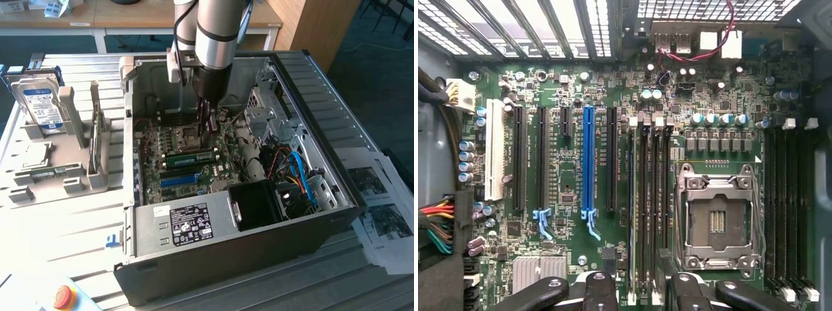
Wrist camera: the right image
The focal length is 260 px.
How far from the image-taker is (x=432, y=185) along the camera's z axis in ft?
0.67

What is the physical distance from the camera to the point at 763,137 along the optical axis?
23.4 centimetres

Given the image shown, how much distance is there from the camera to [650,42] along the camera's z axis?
22.7 centimetres

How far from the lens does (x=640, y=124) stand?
0.23 metres

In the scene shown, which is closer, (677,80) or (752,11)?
(752,11)

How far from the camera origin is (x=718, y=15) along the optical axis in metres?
0.19

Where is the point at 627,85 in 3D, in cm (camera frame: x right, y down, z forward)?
(0.3, -6.7, 23.3)

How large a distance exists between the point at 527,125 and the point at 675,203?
151 millimetres

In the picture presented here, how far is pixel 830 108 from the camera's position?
0.709 feet

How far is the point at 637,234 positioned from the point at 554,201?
8.0 centimetres

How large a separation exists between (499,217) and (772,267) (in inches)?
9.83

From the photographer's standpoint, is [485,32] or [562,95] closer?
[485,32]

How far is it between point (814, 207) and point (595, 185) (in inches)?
7.95

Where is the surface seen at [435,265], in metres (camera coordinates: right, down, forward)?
(-0.131, 0.074, 0.174)

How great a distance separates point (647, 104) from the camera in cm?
23.3

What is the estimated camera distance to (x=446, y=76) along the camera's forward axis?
21.9 cm

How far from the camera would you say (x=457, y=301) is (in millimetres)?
194

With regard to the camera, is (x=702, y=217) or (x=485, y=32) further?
(x=702, y=217)

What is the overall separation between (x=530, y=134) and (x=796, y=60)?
25.7 centimetres

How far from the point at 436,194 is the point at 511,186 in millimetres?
57

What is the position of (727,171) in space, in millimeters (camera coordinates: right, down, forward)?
(94, 12, 232)
